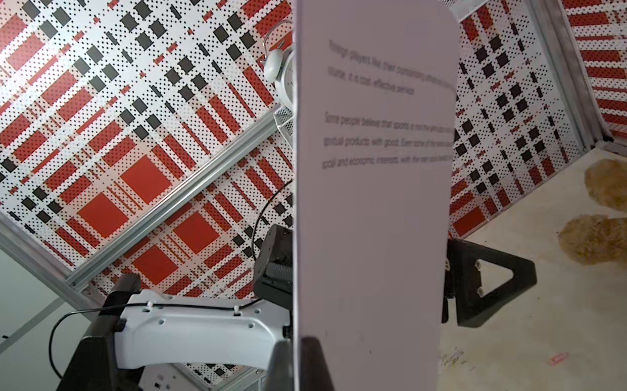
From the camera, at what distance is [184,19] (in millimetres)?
542

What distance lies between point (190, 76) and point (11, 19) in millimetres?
282

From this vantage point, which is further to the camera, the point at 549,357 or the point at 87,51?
the point at 87,51

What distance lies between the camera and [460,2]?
1.775 feet

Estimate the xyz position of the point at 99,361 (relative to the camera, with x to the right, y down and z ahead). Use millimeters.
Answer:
(-209, 150, 327)

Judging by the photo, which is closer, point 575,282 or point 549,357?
point 549,357

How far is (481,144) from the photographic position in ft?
2.368

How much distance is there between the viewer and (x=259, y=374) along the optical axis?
0.801 metres

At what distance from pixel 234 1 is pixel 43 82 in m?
0.348

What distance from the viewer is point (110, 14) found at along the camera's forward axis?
51.9 cm

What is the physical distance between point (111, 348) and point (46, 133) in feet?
1.437

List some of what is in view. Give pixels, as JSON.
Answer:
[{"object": "sheet", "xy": [373, 191]}]

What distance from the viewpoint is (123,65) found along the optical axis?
551 mm

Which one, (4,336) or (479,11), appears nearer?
(479,11)

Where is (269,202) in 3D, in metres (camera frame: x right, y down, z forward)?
(-0.088, 0.010, 0.665)

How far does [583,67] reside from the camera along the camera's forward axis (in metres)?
0.655

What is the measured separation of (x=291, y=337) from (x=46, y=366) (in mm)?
774

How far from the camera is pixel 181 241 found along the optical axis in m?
0.701
